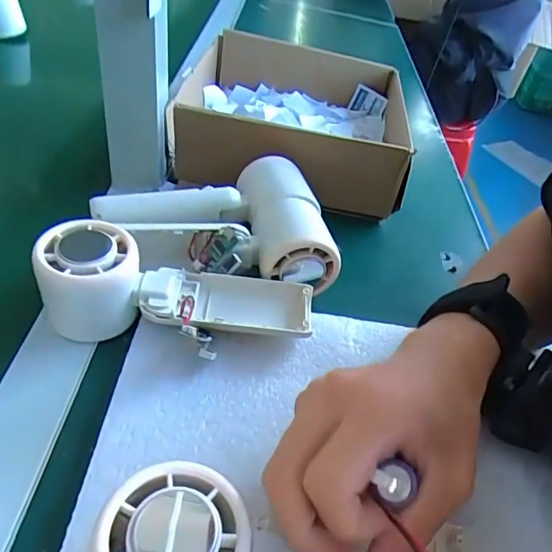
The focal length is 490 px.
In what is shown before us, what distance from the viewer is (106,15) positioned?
338 mm

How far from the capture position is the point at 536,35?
1484 mm

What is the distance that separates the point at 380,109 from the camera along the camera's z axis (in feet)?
1.80

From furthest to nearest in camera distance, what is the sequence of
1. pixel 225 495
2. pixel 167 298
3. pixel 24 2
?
pixel 24 2, pixel 167 298, pixel 225 495

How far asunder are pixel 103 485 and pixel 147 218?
183 millimetres

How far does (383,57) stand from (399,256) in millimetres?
934

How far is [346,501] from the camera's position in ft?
0.55

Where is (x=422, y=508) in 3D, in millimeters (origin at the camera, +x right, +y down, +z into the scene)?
(58, 92, 190)

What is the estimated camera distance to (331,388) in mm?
205

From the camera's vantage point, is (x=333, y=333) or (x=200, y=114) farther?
(x=200, y=114)

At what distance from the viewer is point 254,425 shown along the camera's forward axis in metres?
0.27

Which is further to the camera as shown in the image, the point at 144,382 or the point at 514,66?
the point at 514,66

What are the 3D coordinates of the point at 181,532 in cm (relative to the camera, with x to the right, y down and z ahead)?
(-3.4, 9.3, 17.8)

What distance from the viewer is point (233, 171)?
0.43 metres

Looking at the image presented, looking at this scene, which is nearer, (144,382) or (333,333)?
(144,382)

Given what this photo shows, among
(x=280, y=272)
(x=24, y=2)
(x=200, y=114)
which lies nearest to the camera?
(x=280, y=272)

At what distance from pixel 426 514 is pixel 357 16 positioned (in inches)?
39.82

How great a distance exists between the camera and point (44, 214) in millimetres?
787

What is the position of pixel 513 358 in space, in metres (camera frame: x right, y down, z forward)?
(0.135, 0.047, 0.271)

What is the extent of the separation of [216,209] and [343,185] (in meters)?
0.12

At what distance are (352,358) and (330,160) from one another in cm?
17.8

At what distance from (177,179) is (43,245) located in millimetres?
180

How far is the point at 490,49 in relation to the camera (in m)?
1.27
